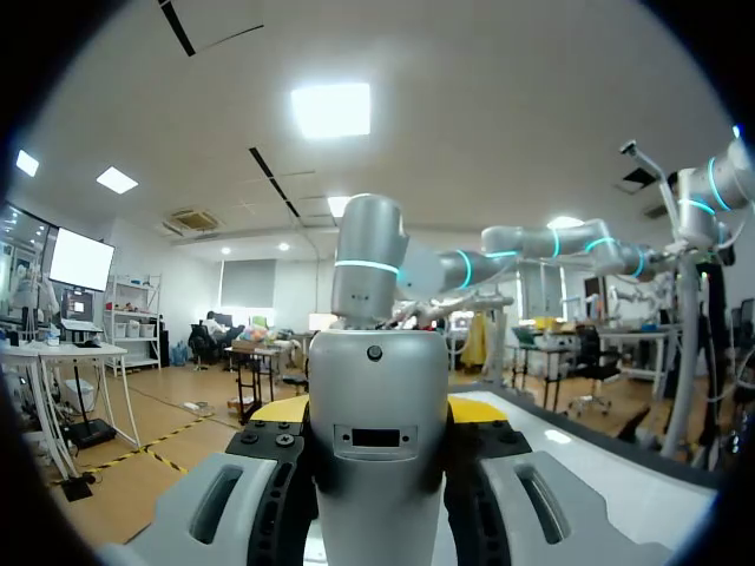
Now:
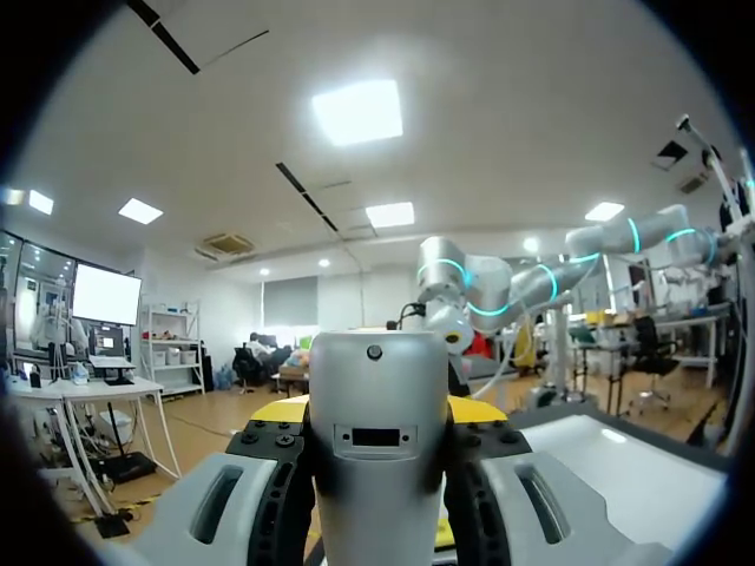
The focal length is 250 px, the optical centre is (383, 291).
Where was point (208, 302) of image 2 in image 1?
[169, 277]
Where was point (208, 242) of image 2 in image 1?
[175, 217]
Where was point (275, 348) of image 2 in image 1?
[230, 327]
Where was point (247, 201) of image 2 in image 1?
[218, 180]
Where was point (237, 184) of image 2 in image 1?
[211, 163]
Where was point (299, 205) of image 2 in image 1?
[265, 189]
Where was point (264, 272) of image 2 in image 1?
[226, 251]
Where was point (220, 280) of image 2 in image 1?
[182, 255]
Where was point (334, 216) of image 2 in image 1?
[297, 202]
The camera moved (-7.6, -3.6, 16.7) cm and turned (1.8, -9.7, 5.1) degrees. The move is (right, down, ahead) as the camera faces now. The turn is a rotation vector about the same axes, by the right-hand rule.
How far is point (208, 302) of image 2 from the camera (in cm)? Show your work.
In image 1: (169, 277)
Lens distortion: too large to triangulate
Estimated depth: about 414.9 cm
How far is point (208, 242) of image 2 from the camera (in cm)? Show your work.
In image 1: (175, 217)
Lens distortion: too large to triangulate
Estimated depth: about 325.2 cm
